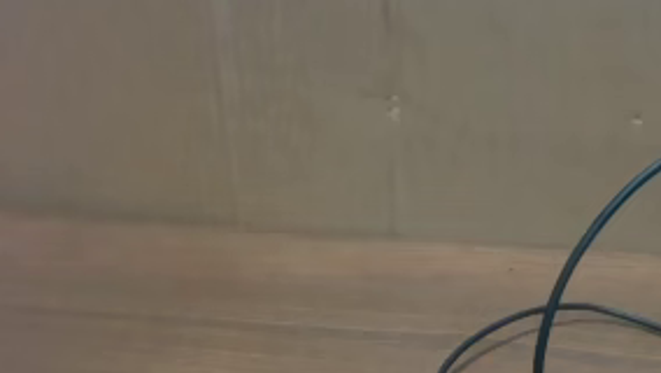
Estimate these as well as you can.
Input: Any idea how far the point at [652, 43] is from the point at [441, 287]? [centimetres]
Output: Somewhere around 23.9 centimetres.
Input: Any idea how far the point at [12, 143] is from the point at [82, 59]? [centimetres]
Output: Somewhere around 11.9 centimetres.
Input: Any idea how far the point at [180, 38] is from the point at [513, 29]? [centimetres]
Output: Somewhere around 27.4 centimetres.
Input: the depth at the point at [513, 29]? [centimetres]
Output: That's 57.0 centimetres.
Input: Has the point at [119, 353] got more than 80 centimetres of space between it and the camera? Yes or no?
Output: No
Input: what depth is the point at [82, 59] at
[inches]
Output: The depth is 27.8 inches.
